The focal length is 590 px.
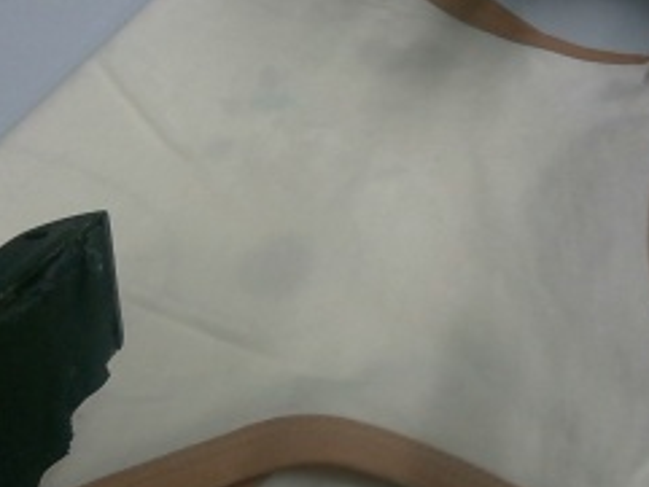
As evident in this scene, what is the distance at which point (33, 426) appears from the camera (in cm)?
7.0

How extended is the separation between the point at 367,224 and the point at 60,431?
0.415 feet

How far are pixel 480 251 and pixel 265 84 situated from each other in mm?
105

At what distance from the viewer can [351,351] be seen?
16.4 centimetres

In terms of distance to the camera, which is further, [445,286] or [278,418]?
[445,286]

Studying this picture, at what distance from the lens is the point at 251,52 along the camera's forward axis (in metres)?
0.235

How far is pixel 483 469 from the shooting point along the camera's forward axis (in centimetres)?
14.7

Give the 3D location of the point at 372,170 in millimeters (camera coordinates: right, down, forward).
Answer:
(17, -25, 202)

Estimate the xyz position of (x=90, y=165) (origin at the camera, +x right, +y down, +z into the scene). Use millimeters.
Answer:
(-77, -26, 195)

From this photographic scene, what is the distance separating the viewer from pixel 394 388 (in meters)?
0.158

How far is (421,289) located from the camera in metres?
0.176

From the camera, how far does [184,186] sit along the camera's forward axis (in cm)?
19.3

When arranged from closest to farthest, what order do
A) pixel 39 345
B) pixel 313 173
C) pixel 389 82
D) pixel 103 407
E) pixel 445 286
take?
pixel 39 345 < pixel 103 407 < pixel 445 286 < pixel 313 173 < pixel 389 82

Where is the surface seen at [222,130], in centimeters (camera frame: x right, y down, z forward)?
(-3.6, -4.0, 20.8)

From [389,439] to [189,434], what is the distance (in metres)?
0.050

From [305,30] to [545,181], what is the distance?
0.389ft

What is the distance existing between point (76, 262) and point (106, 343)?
0.045 feet

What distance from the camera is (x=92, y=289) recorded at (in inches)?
3.17

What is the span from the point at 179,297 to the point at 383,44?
142 mm

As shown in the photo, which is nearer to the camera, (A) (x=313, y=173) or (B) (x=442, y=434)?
(B) (x=442, y=434)

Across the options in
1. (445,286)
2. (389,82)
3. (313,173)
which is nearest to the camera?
(445,286)

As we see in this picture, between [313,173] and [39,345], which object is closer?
[39,345]

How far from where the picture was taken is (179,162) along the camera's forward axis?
7.80 inches
